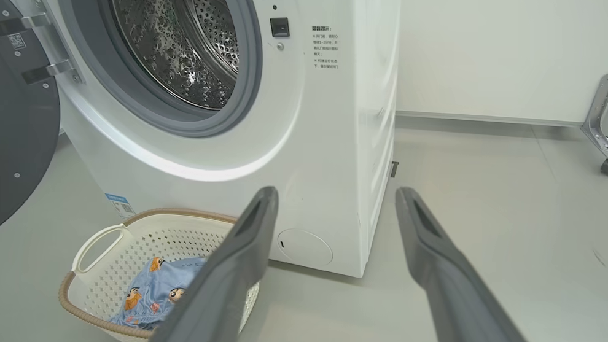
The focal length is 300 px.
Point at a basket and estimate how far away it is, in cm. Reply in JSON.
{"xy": [173, 234], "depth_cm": 60.2}
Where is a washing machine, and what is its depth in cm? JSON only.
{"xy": [206, 56], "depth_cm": 63.1}
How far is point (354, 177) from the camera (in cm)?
42.0
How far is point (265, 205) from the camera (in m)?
0.09
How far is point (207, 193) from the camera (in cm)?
54.0
